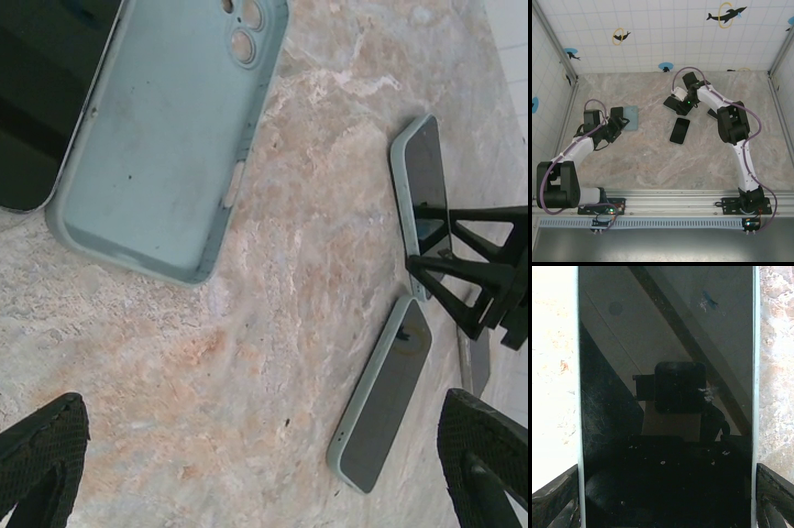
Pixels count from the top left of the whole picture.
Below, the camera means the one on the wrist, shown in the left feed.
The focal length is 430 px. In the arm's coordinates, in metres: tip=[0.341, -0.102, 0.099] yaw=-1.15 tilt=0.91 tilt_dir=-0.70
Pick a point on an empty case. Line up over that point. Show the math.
Empty case: at (160, 132)
Spot straight below the gripper: (71, 336)
Offset right in the image ≈ 0.041 m
Offset up in the image ≈ 0.077 m
Image right, in the arm's axes = (cos(yaw), sin(yaw)) = (cos(-1.15), sin(-1.15)) = (0.408, -0.913)
Image up, in the arm's axes = (-sin(yaw), cos(yaw)) = (0.913, 0.408)
Move = offset right × image right + offset up × image up = 0.041 × (0.408, -0.913) + 0.077 × (0.913, 0.408) = (0.087, -0.006) m
Target = tip + move = (0.341, -0.102) + (0.087, -0.006) = (0.428, -0.108) m
Distance to move = √(0.087² + (-0.006)²) = 0.087 m
Lined up before the move (within 0.02 m)? 0.087 ≥ 0.02, so no
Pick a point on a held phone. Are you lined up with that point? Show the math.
Held phone: at (424, 203)
Spot straight below the gripper: (71, 336)
Offset right in the image ≈ 0.286 m
Offset up in the image ≈ 0.047 m
Image right, in the arm's axes = (cos(yaw), sin(yaw)) = (cos(-1.15), sin(-1.15)) = (0.408, -0.913)
Image up, in the arm's axes = (-sin(yaw), cos(yaw)) = (0.913, 0.408)
Move = offset right × image right + offset up × image up = 0.286 × (0.408, -0.913) + 0.047 × (0.913, 0.408) = (0.160, -0.242) m
Target = tip + move = (0.341, -0.102) + (0.160, -0.242) = (0.501, -0.344) m
Distance to move = √(0.160² + (-0.242)²) = 0.290 m
Lined up (within 0.02 m)? 0.290 ≥ 0.02, so no
